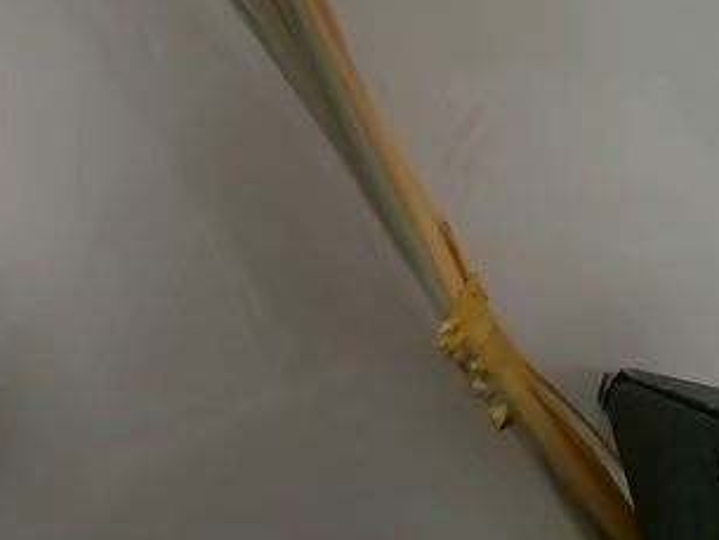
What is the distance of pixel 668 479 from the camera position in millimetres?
94

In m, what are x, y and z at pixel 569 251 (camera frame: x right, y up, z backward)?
(0.023, 0.002, -0.109)

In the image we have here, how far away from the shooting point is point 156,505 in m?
0.10

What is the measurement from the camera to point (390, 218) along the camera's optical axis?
0.341ft

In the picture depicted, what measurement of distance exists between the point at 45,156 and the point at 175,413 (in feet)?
0.11

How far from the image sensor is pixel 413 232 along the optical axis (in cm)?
10.3

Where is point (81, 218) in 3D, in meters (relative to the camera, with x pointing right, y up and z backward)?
(-0.032, 0.006, -0.104)

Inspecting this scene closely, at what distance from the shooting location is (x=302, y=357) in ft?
0.35

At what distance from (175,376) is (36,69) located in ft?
0.13

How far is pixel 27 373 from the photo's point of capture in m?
0.10

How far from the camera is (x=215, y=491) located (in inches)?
4.10

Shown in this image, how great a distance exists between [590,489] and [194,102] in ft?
0.20

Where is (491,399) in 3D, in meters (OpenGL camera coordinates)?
(0.014, -0.014, -0.102)

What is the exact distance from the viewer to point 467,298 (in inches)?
4.03

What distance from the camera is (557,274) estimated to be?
0.11 metres

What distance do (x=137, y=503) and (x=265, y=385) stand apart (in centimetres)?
2.0

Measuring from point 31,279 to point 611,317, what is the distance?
0.215 feet
